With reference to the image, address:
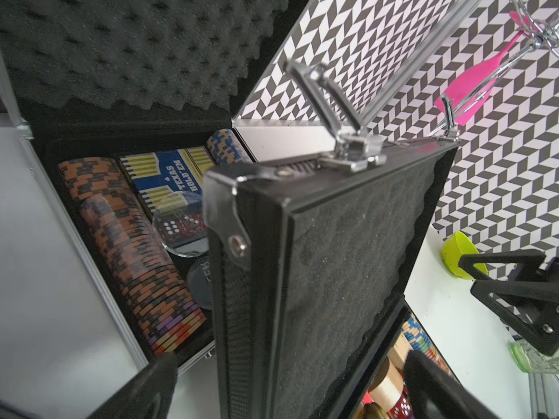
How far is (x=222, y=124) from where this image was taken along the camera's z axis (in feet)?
1.04

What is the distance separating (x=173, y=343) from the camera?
17.0 cm

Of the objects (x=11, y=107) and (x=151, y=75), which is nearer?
(x=11, y=107)

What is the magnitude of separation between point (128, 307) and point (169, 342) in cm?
4.2

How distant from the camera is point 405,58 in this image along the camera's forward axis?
26.65 inches

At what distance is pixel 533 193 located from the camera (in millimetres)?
597

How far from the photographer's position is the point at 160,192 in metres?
0.24

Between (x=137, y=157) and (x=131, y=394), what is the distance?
235 mm

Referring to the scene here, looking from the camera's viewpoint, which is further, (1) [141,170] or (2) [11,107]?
(1) [141,170]

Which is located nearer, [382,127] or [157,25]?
[157,25]

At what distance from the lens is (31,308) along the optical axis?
152mm

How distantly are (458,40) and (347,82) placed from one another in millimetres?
301

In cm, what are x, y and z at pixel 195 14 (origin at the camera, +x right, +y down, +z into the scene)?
(-7.0, -15.1, 19.2)

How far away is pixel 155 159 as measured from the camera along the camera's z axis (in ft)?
0.84

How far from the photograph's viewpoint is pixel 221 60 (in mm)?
248

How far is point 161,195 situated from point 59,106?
103 mm

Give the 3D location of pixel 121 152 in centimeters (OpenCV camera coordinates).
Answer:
(-16.5, -5.6, 23.6)
